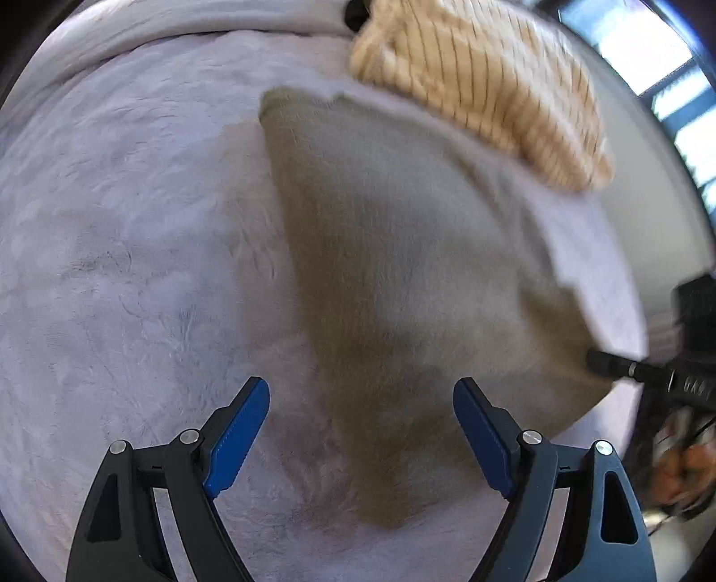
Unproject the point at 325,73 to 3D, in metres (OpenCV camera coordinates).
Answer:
(-0.039, -0.264, 0.236)

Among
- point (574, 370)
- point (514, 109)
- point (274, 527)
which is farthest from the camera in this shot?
point (514, 109)

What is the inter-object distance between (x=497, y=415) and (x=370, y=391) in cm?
6.8

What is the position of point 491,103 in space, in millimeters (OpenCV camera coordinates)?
(169, -256, 255)

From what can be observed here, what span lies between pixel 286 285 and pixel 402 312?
0.066 meters

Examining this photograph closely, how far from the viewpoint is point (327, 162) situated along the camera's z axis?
0.495ft

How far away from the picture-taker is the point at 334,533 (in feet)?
0.385

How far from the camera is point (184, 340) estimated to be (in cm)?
13.2

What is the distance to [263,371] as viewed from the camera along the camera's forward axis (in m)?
0.139

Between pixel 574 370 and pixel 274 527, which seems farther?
pixel 574 370

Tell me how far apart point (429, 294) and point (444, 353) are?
1.33 inches

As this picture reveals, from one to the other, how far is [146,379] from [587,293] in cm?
47.9

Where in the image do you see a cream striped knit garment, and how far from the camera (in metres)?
(483, 85), 0.235 metres

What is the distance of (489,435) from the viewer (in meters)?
0.072

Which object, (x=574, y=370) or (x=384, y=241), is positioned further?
(x=574, y=370)

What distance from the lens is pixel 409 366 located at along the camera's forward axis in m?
0.137

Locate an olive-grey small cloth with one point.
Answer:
(394, 278)

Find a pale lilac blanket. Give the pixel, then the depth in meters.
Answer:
[134, 251], 0.130 meters

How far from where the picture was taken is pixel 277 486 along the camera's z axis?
0.387 ft

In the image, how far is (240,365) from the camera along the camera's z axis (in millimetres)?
138
